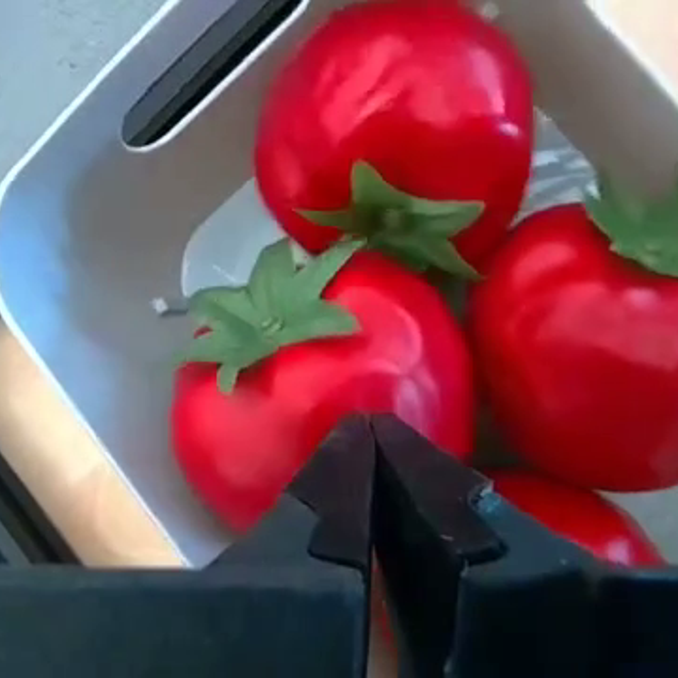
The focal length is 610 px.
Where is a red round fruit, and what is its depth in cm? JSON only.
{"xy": [402, 95], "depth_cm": 12.5}
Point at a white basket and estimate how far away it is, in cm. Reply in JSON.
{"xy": [129, 225], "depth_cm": 16.1}
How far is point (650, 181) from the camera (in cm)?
15.2
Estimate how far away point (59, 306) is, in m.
0.138
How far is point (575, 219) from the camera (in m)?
0.128
